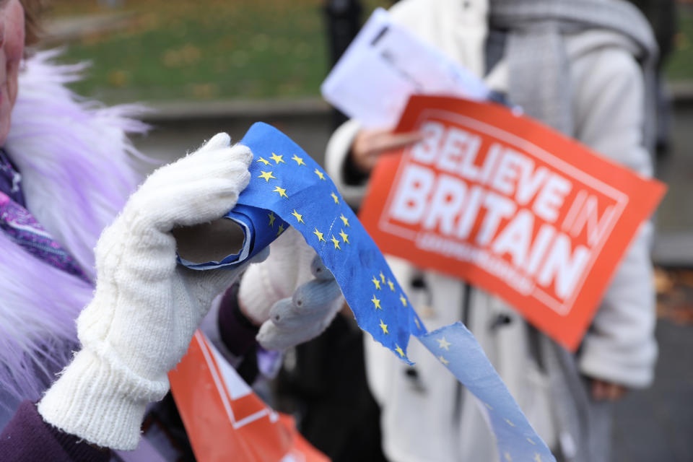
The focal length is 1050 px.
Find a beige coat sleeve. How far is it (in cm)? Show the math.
Pixel: (633, 278)
Edges: (610, 47), (627, 385)
Apparent size = sqrt((627 - 610)^2 + (385 - 47)^2) = 338 px
True size ≈ 48.5 cm
Distance = focal length * true size / apparent size = 1050 * 48.5 / 338 = 150.7 cm
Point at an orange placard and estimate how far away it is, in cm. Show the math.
Pixel: (509, 208)
Edges: (381, 159), (621, 256)
Apparent size = sqrt((621 - 381)^2 + (256 - 159)^2) = 259 px
True size ≈ 35.6 cm
Distance = focal length * true size / apparent size = 1050 * 35.6 / 259 = 144.3 cm
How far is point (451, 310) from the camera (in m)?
1.537
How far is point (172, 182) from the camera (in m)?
0.889
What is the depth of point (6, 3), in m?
1.031
